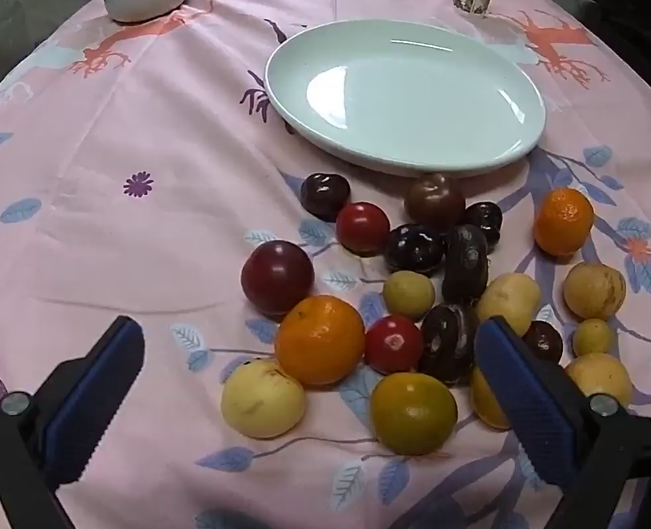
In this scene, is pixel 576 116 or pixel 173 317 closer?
pixel 173 317

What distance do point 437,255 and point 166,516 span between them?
197 mm

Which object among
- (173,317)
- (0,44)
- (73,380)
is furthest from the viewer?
(0,44)

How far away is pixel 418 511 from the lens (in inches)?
5.84

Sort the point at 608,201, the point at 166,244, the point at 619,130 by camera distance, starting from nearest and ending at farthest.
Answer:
the point at 166,244
the point at 608,201
the point at 619,130

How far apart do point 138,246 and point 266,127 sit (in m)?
0.147

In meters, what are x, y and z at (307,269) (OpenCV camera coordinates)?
(-0.009, 0.003, 0.213)

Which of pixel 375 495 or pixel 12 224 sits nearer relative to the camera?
pixel 375 495

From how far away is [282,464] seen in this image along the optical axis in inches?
6.85

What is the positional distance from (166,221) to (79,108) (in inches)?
8.26

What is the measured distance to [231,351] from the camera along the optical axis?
0.215 meters

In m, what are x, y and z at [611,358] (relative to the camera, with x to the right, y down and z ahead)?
(0.156, 0.058, 0.180)

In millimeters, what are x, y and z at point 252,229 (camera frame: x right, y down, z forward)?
(-47, -23, 263)

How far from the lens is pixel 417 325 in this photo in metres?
0.219

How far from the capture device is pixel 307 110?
331 mm

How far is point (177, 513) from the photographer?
0.151 meters

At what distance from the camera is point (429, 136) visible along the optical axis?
31.7 centimetres

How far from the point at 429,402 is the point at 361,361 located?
0.048 m

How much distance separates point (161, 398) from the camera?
0.641ft

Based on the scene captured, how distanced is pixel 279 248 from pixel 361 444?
4.31 inches

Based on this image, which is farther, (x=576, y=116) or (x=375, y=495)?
(x=576, y=116)

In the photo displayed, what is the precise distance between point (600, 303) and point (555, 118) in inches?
9.16

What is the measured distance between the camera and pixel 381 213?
0.246 meters
